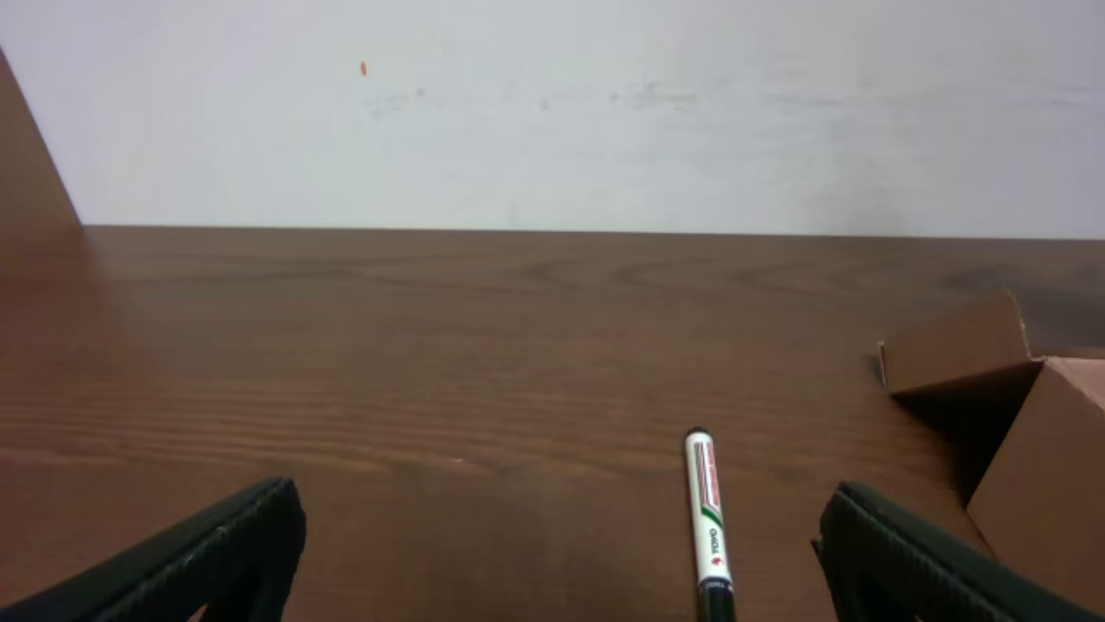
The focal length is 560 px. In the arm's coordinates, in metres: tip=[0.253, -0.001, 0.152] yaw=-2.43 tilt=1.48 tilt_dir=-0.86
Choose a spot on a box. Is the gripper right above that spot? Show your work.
Box: at (969, 360)
Where the gripper would land: below the picture
Offset right in the picture: about 0.223 m
Offset up in the picture: about 0.179 m
Picture right, in the arm's axes = (cos(yaw), sin(yaw)) = (cos(-2.43), sin(-2.43)) = (-0.757, -0.653)
Picture up, in the arm's axes = (-sin(yaw), cos(yaw)) = (0.653, -0.757)
Move = offset right * picture right + offset up * picture up = 0.223 * (-0.757, -0.653) + 0.179 * (0.653, -0.757) = (-0.052, -0.281) m
Goal = tip + move = (0.253, -0.001) + (-0.052, -0.281) = (0.201, -0.282) m
Distance to move = sqrt((-0.052)^2 + (-0.281)^2) = 0.286 m
Lined up (within 0.02 m)? 0.286 >= 0.02, so no
